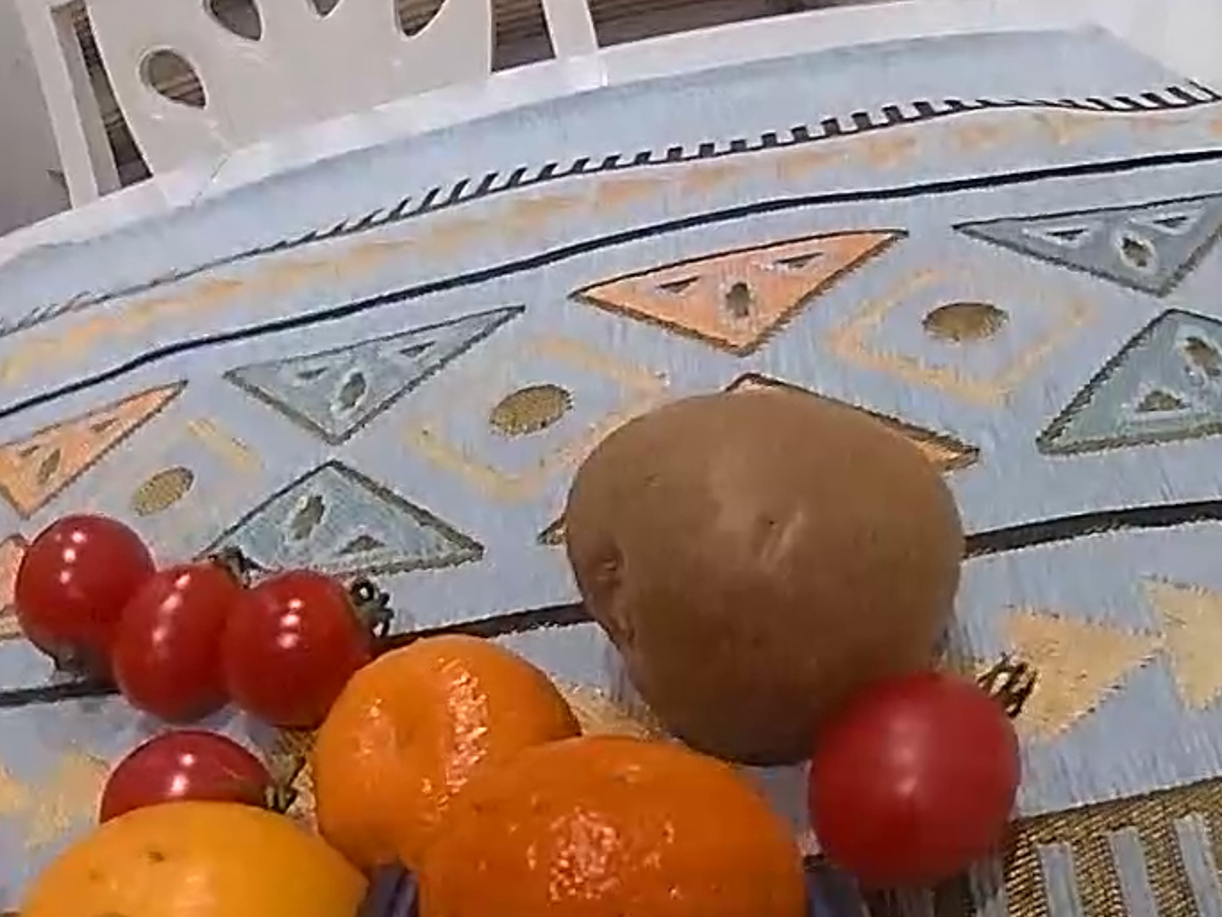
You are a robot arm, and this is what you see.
Suppose the cherry tomato seen at (917, 767) gets flicked horizontally so it crosses the whole picture before leaving. Does it go right or left?

left

A person stands opposite the camera, facing it. Is 'reach left from the cherry tomato seen at (917, 767)' the right advice for getting the tangerine seen at (608, 896)?

no

